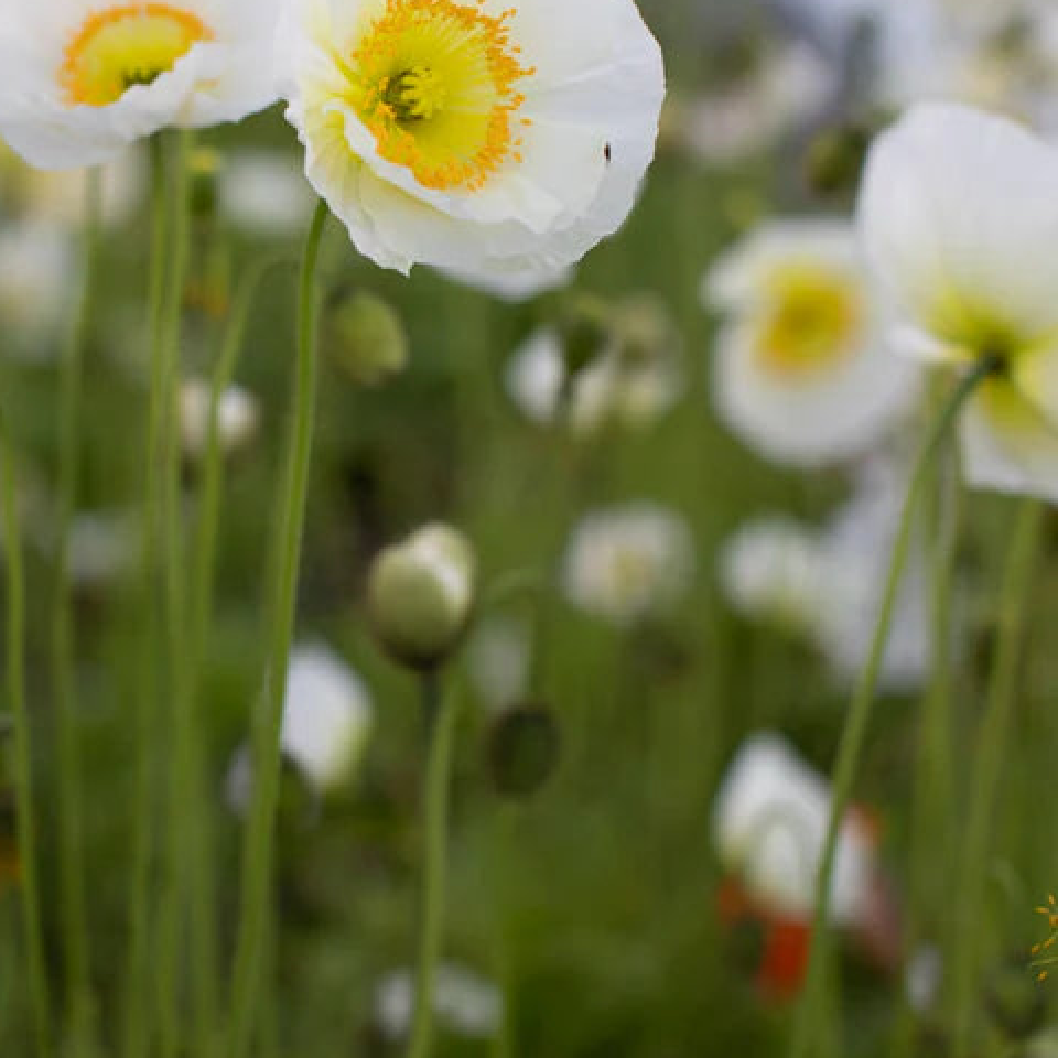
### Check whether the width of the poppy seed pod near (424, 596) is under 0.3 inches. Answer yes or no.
No.

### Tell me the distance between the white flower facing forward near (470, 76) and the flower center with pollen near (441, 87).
About 0.2 inches.

